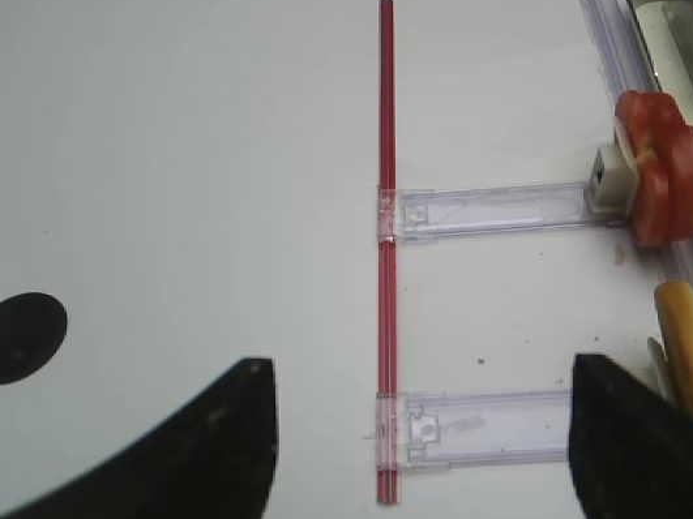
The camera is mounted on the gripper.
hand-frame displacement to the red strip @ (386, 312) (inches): left 0.7; down 3.9; forward 9.1
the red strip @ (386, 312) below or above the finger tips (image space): above
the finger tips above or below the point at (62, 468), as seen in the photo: above
